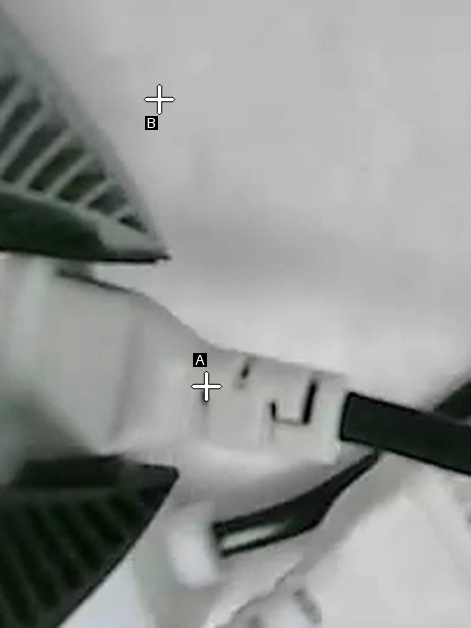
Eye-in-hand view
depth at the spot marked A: 12.4 centimeters
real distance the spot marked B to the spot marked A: 5.7 centimeters
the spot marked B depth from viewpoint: 16.2 centimeters
